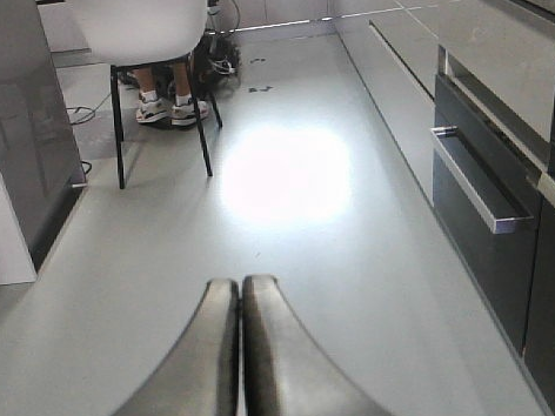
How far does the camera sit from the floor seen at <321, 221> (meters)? 1.83 m
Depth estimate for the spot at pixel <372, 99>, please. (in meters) 2.64 m
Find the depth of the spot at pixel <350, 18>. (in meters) 2.91 m
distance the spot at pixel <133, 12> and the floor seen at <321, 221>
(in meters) 0.93 m
